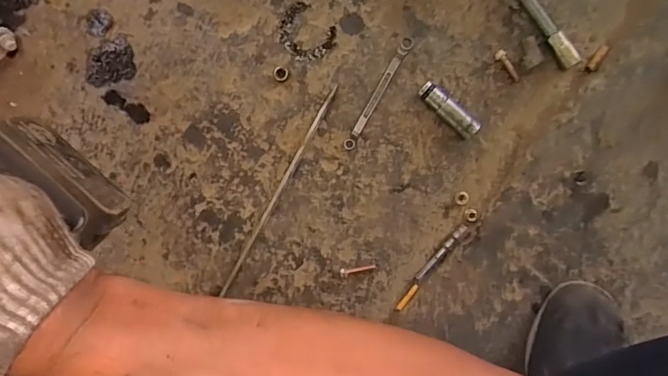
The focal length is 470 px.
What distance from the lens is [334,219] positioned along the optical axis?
553mm

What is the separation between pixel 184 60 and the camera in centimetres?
53.6

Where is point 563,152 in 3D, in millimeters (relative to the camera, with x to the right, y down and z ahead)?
(253, -39, 518)

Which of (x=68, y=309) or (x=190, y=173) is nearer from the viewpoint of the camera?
(x=68, y=309)

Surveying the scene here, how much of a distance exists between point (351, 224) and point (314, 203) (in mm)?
50

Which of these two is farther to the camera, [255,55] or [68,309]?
[255,55]

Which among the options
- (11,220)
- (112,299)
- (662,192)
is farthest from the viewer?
(662,192)

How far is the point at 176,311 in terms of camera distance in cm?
25.9

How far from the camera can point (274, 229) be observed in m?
0.552

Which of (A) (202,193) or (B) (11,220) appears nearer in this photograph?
(B) (11,220)

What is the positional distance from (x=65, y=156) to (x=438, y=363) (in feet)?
0.989

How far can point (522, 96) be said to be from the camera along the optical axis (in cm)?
53.5

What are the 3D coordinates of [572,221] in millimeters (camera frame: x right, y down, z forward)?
(264, 37, 522)

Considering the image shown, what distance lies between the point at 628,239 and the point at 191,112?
508 mm

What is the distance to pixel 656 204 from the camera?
19.87 inches

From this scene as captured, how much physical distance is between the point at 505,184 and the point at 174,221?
389 mm

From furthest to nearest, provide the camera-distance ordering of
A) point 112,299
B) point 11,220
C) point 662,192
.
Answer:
point 662,192, point 112,299, point 11,220

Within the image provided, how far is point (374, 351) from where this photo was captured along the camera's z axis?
0.246 metres

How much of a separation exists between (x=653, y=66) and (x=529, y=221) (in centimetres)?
20.5

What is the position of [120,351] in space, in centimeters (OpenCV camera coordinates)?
(-10.7, 8.2, 23.4)

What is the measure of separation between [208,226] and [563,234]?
0.404m

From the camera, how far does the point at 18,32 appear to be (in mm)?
530

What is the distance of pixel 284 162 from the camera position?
1.792ft
